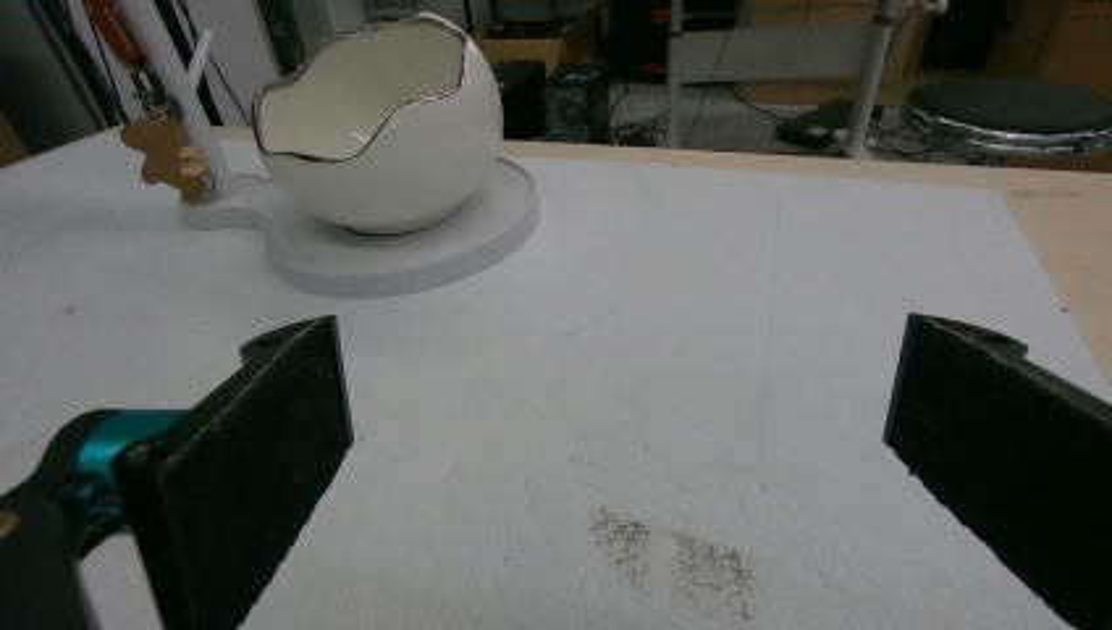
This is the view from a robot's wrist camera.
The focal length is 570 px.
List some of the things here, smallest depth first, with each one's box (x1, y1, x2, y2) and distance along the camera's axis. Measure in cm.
- white ceramic bowl: [254, 13, 504, 234]; 26.6 cm
- white round stand: [186, 158, 540, 299]; 31.6 cm
- brown wooden bear: [121, 118, 207, 205]; 35.6 cm
- black round stool: [902, 76, 1112, 158]; 92.3 cm

